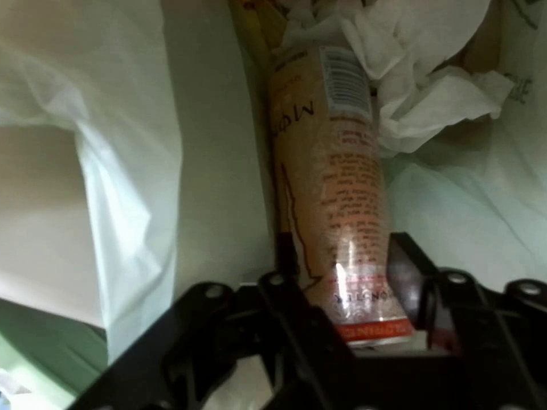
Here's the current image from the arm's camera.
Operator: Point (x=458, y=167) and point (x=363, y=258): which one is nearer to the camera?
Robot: Point (x=363, y=258).
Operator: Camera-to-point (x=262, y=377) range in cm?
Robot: 13.3 centimeters.
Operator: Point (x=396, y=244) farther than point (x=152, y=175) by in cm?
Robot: 5.3 centimeters.
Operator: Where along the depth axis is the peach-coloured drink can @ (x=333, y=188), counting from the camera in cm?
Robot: 15.1 centimeters.
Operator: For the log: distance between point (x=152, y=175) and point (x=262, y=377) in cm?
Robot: 7.4 centimeters.
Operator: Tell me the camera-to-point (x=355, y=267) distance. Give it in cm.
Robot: 14.3 centimeters.
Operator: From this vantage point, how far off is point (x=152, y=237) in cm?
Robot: 10.6 centimeters.
